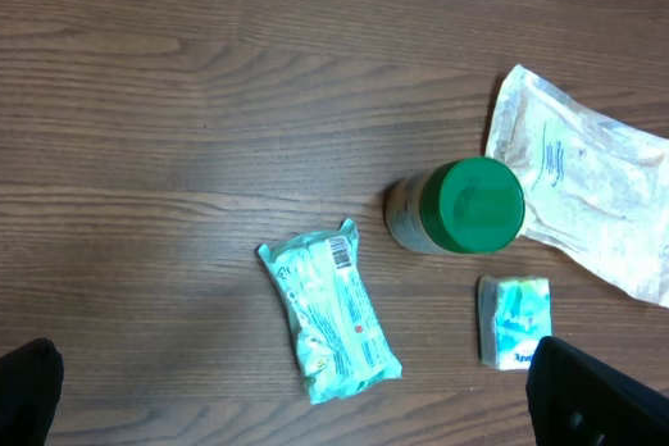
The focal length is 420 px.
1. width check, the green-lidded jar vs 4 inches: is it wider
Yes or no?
no
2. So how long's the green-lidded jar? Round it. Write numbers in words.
four inches
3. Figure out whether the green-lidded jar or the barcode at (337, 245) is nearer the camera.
the green-lidded jar
